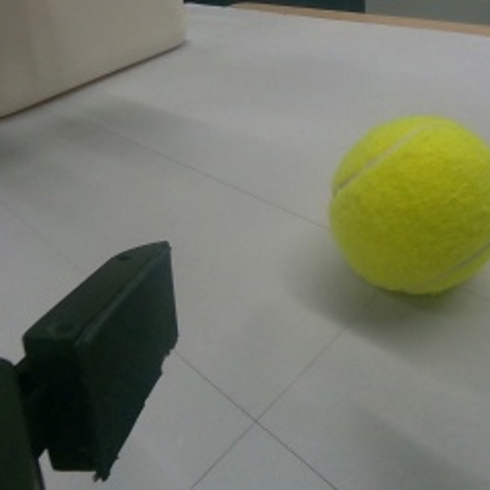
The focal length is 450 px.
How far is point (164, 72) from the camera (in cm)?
42.3
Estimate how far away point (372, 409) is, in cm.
14.7
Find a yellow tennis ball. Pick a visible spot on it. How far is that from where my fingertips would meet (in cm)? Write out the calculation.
Where the fingertips would meet: at (344, 270), depth ≈ 11.2 cm
Yellow tennis ball: at (419, 197), depth ≈ 14.2 cm
Forward = object depth - fingertip depth = 14.2 - 11.2 = 3.0 cm
Right of the fingertips ≈ 2.6 cm
Down from the fingertips ≈ -2.2 cm
Total distance = √(forward² + right² + down²) = √(3.0² + 2.6² + (-2.2)²) = 4.5 cm
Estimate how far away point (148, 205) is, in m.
0.256
